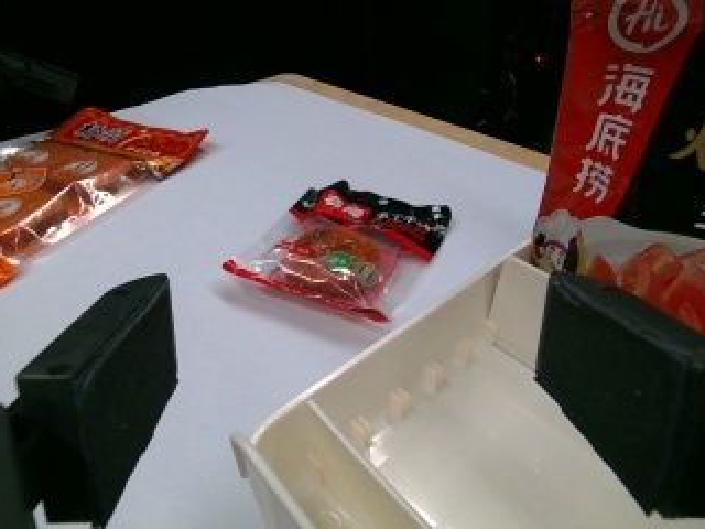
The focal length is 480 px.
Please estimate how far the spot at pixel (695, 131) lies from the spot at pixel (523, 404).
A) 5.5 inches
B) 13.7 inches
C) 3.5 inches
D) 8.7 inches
A
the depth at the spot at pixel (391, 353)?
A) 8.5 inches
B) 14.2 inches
A
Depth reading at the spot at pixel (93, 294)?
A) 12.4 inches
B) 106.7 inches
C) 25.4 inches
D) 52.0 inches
A
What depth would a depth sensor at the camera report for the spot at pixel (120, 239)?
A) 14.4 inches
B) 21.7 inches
A
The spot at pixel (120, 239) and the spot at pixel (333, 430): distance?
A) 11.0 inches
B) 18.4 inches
A
